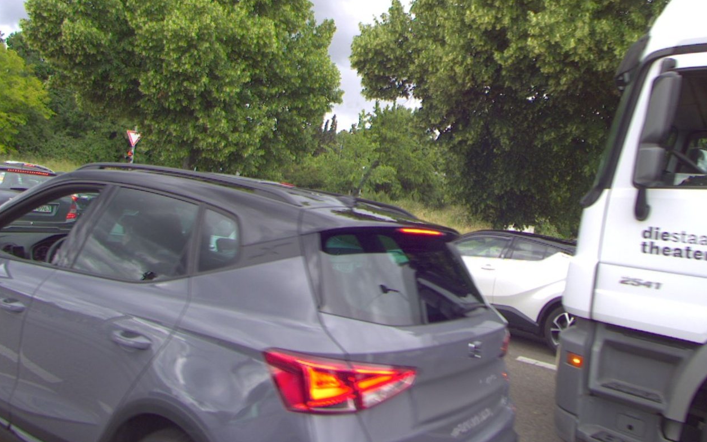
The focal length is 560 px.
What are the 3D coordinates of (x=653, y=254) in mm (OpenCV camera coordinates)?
(1824, 197, 3244)

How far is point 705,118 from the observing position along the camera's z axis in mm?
4648

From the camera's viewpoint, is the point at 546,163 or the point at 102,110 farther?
the point at 102,110

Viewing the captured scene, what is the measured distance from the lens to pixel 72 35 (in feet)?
51.1

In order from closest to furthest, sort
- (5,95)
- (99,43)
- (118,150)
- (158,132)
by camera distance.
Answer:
(99,43)
(158,132)
(5,95)
(118,150)

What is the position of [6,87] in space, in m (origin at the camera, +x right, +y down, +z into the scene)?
(-35.29, -13.24, 59.96)

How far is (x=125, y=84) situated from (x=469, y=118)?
441 inches

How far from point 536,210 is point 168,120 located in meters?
11.4

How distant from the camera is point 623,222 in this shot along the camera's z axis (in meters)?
3.41

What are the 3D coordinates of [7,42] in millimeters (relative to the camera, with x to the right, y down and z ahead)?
(-43959, -21957, 74665)

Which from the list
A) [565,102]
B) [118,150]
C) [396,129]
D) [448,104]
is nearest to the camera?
[565,102]

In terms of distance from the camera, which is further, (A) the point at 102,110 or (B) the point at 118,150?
(B) the point at 118,150

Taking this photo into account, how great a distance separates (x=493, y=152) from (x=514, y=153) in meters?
0.60

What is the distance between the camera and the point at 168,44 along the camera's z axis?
15.8m

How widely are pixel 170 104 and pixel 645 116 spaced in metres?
15.5

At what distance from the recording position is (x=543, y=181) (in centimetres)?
1223

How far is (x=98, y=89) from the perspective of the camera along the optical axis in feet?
57.0

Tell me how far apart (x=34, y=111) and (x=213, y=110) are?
189 ft

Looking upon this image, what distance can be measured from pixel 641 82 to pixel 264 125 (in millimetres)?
16012

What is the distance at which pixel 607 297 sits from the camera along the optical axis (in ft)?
11.3

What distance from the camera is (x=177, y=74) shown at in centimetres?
1650

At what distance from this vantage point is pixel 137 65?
17.8 metres

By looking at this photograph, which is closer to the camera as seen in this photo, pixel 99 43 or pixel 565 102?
pixel 565 102
